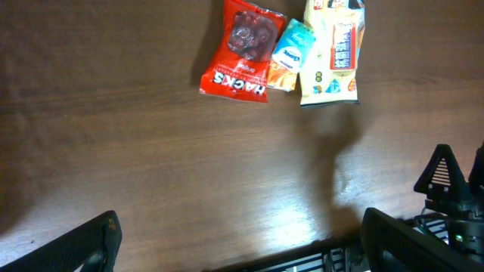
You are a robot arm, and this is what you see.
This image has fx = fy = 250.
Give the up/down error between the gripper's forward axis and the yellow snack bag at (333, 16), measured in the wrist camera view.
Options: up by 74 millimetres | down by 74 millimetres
up by 74 millimetres
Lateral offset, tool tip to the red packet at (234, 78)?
left by 13 millimetres
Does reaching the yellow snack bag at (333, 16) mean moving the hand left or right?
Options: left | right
right
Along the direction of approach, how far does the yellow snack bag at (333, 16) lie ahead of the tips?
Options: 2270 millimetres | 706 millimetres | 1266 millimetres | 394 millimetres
394 millimetres
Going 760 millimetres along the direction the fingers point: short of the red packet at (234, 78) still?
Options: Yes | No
No
